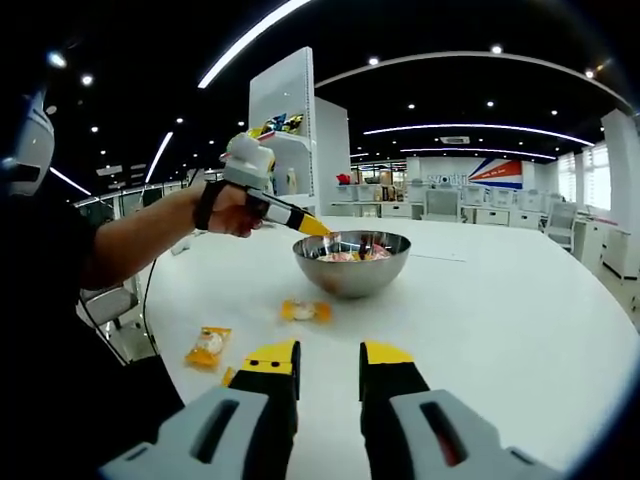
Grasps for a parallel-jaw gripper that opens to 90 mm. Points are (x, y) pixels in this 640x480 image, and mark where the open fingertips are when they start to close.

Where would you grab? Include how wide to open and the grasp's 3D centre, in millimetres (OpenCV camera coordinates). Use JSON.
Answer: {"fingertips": [[192, 341], [231, 347]], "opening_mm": 66, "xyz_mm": [-155, 136, 221]}

